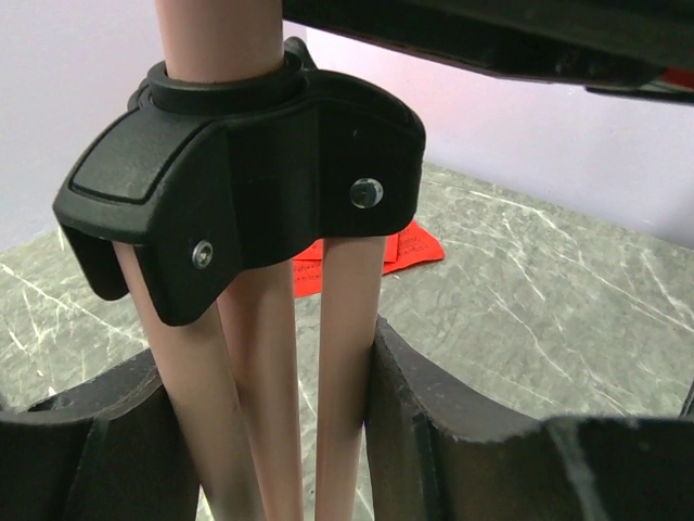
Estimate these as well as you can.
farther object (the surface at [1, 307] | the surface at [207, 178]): the surface at [1, 307]
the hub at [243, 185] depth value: 0.073 metres
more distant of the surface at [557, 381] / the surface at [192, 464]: the surface at [557, 381]
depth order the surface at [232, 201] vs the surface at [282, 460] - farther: the surface at [282, 460]
